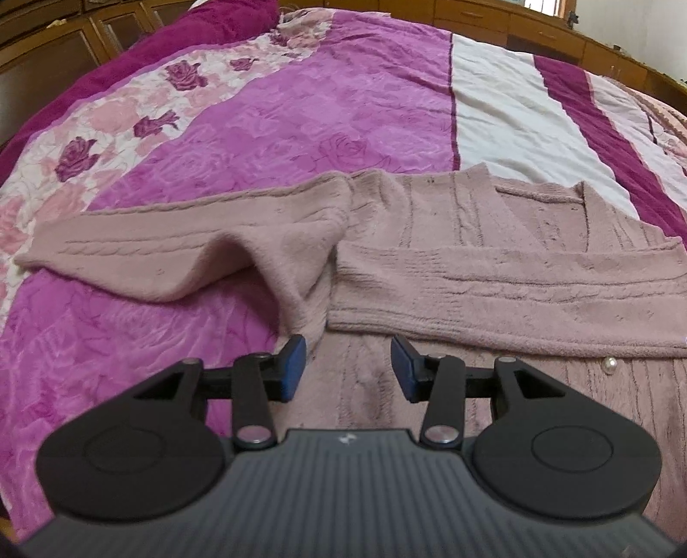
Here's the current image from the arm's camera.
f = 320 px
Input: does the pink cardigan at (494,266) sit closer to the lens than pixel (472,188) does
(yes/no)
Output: Yes.
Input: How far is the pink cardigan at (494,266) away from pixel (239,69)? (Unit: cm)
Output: Roughly 80 cm in a straight line.
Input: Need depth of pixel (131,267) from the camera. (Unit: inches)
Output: About 9 in.
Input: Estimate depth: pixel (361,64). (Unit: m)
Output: That's 0.66 m.
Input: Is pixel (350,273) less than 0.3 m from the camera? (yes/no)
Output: Yes.
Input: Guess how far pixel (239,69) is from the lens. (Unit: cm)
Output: About 67 cm from the camera.
